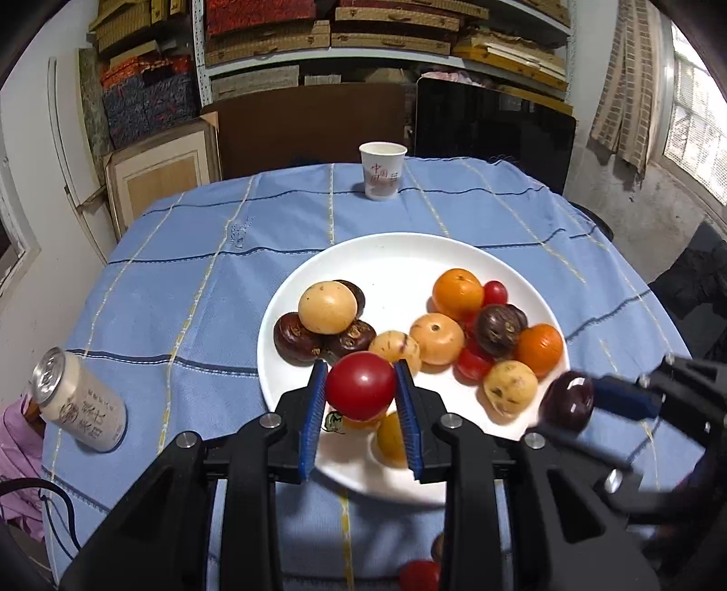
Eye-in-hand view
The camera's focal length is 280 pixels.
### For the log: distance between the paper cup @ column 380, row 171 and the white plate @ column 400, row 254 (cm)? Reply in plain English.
Taking depth into account, the paper cup @ column 380, row 171 and the white plate @ column 400, row 254 are 16.9 cm apart.

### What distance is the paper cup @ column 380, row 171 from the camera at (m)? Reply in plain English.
The distance between the lens and the paper cup @ column 380, row 171 is 0.384 m.

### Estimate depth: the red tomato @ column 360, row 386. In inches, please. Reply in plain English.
The distance between the lens and the red tomato @ column 360, row 386 is 4.0 in.

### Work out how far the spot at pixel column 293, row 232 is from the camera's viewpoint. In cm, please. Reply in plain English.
The camera sees the spot at pixel column 293, row 232 at a depth of 35.9 cm.

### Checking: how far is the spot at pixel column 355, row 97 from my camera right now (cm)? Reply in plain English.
The distance between the lens and the spot at pixel column 355, row 97 is 96.3 cm.

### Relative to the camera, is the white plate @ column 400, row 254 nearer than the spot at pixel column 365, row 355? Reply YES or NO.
NO

